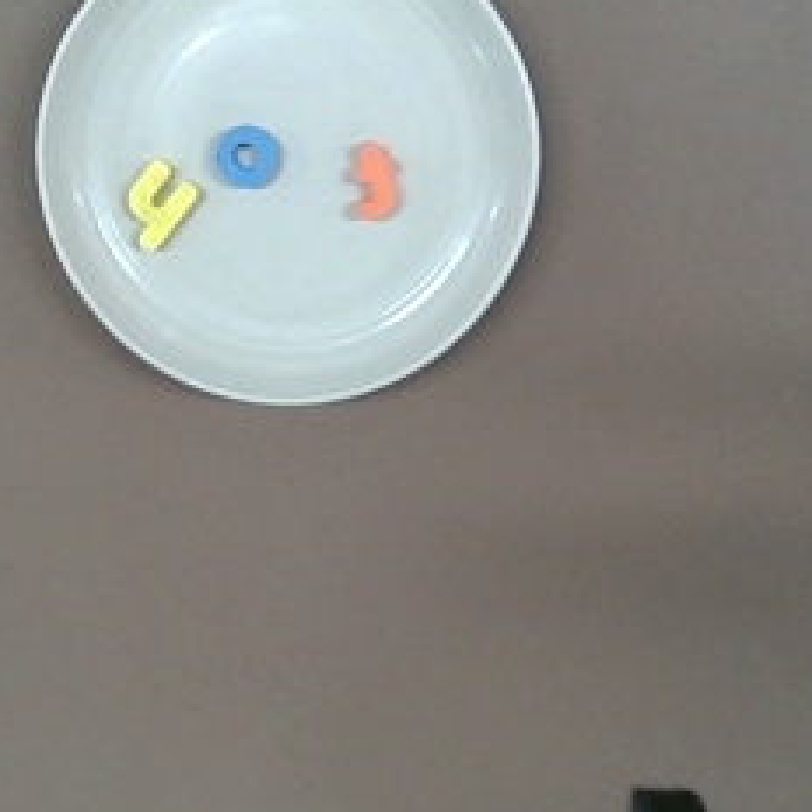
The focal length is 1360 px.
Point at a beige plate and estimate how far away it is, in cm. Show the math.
Position in the image: (292, 334)
Endpoints: (36, 154), (540, 154)
Apparent size = 540 - 36 = 504 px
Real size ~ 19.8 cm
Depth = focal length * real size / apparent size = 1360 * 19.8 / 504 = 53.4 cm
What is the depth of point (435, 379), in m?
0.575
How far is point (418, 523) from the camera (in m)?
0.588
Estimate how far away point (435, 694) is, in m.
0.604
